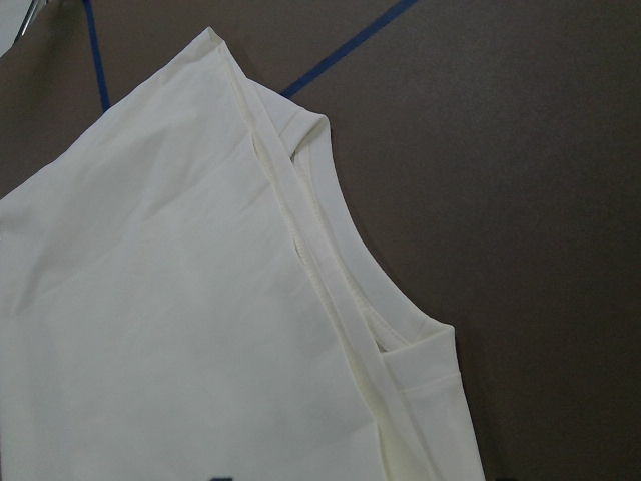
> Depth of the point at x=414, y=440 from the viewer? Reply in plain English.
Close to 8.8 inches.
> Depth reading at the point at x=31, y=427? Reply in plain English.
Close to 13.9 inches.
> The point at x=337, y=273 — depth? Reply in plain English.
About 10.8 inches.
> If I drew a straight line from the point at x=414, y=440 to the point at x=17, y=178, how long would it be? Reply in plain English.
Roughly 19.3 inches.
